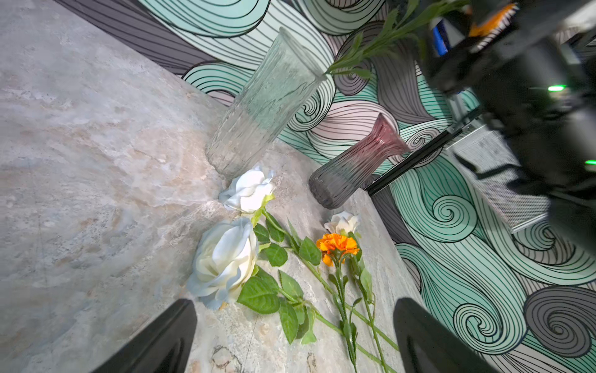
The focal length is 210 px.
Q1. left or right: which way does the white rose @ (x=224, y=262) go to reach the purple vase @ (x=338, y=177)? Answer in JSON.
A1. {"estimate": "right"}

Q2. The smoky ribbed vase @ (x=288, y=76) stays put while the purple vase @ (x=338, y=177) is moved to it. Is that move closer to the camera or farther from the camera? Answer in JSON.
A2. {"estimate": "closer"}

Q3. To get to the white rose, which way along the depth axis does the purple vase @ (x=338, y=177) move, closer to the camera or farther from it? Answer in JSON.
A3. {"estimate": "closer"}

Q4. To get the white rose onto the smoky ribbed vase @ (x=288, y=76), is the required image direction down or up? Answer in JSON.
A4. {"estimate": "up"}

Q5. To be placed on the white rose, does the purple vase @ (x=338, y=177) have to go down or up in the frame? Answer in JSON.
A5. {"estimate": "down"}

